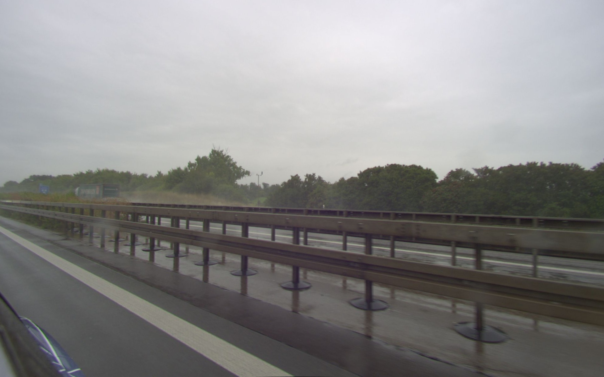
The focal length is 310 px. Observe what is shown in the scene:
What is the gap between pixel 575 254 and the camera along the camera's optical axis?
269 centimetres

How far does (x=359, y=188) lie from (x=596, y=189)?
17.2 meters

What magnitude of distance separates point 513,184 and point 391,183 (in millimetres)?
9333

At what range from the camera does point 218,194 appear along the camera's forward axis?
61258 millimetres

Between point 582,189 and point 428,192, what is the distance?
33.0 ft

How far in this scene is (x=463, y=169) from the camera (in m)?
26.5

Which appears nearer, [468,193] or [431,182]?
[468,193]

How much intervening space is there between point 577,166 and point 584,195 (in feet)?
8.10

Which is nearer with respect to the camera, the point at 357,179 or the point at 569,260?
the point at 569,260

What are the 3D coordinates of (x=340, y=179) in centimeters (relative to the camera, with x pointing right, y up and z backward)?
(466, 80, -3418)

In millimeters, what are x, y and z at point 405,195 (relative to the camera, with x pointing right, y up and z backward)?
(9732, -743, -28087)

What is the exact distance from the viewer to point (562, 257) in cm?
278

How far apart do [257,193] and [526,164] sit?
30895 mm

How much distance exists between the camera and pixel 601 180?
20203 mm

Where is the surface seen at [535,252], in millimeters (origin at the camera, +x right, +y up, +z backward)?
(2197, -584, -2892)

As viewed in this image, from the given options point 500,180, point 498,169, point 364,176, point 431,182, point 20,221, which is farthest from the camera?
point 364,176

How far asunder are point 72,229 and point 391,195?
23.7 metres

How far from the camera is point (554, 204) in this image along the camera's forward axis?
20422 millimetres

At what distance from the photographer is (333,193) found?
32.9 metres

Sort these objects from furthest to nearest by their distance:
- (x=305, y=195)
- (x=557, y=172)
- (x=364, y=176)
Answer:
(x=305, y=195), (x=364, y=176), (x=557, y=172)

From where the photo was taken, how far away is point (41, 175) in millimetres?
3271

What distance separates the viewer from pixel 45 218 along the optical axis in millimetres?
15920

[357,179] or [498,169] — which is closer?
[498,169]
